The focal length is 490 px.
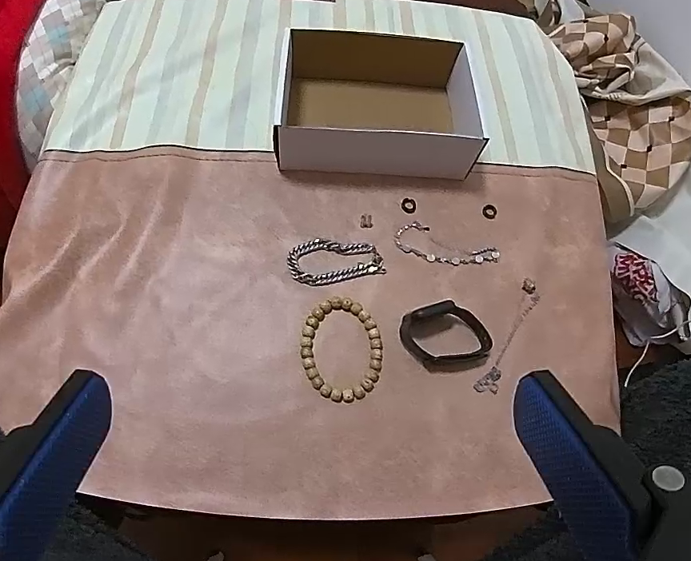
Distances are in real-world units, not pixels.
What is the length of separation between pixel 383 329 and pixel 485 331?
8.7 centimetres

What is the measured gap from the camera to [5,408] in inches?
13.13

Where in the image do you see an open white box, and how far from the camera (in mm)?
[380, 140], 388 mm

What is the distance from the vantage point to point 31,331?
0.36m

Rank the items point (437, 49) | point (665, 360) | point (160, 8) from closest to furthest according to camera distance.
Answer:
1. point (437, 49)
2. point (160, 8)
3. point (665, 360)

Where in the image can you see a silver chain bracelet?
[336, 261]

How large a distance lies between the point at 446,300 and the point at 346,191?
13.3 centimetres

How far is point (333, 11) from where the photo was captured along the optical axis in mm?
510

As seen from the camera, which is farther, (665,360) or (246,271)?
(665,360)

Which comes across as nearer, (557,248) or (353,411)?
(353,411)

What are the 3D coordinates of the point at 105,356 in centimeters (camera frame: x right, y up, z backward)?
(-19.3, -6.5, -36.2)

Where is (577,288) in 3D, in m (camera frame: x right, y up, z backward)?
(0.218, -0.011, -0.425)

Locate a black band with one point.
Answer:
[444,336]

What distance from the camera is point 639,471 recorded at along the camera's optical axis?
0.246 feet

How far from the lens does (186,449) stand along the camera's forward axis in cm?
34.7

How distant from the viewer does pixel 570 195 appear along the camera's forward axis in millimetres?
458

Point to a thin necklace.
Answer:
(489,380)

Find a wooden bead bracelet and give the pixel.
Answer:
(340, 348)

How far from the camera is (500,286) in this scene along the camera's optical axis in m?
0.42

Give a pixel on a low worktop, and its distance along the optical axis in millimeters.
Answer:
[162,328], 376 millimeters

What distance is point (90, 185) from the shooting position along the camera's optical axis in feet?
1.34

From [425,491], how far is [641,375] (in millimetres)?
704

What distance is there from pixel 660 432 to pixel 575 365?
10.2 centimetres
